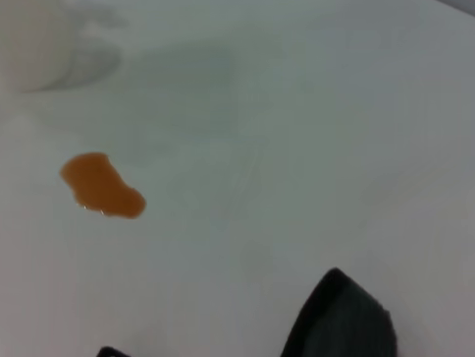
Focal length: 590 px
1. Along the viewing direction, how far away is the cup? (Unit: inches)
roughly 13.6 inches
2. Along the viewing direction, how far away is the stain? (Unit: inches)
roughly 12.5 inches
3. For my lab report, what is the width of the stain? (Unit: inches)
roughly 1.1 inches
